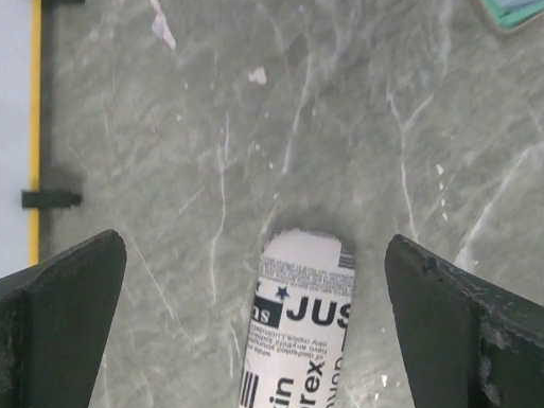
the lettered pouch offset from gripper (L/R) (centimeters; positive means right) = 2.2
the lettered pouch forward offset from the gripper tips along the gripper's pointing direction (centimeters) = 2.2
